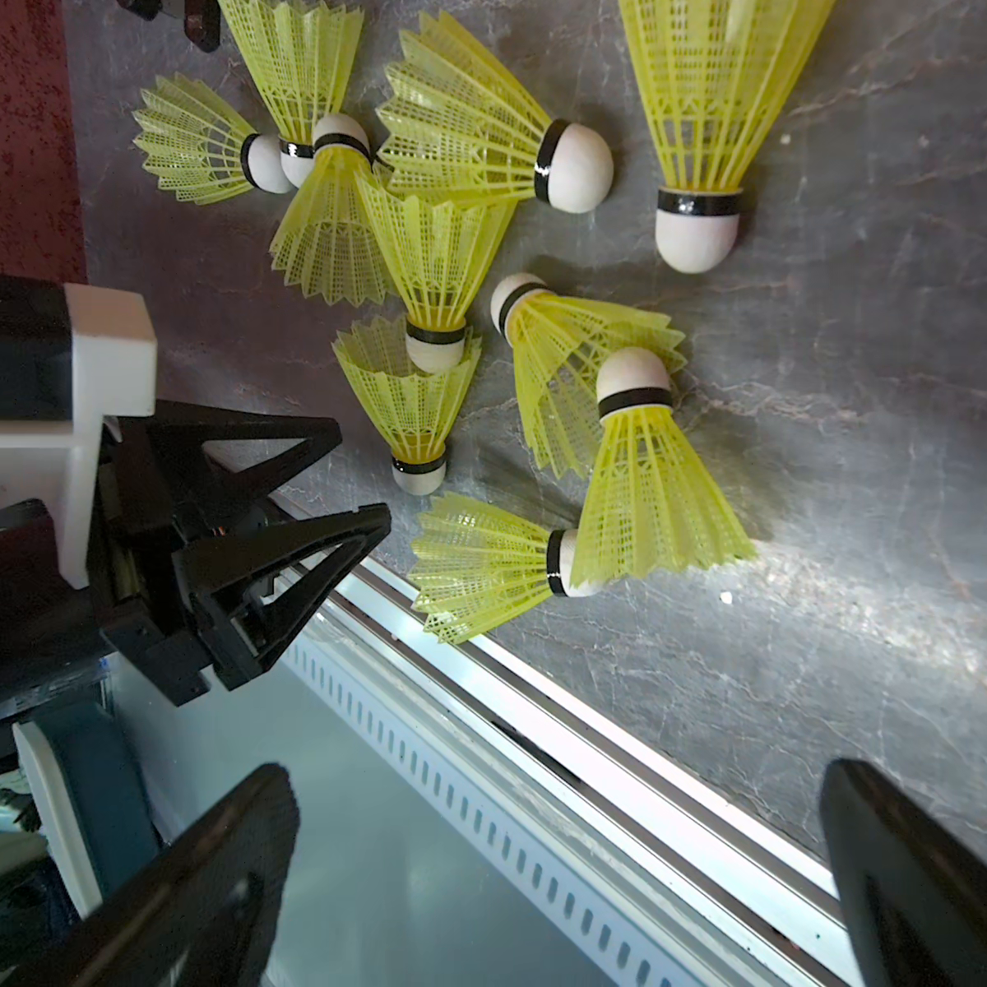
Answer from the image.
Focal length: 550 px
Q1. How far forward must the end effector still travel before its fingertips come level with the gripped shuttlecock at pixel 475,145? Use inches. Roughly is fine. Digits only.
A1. 6

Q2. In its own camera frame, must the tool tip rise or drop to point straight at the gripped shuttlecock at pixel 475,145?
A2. up

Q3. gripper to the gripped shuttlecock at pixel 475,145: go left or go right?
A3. left

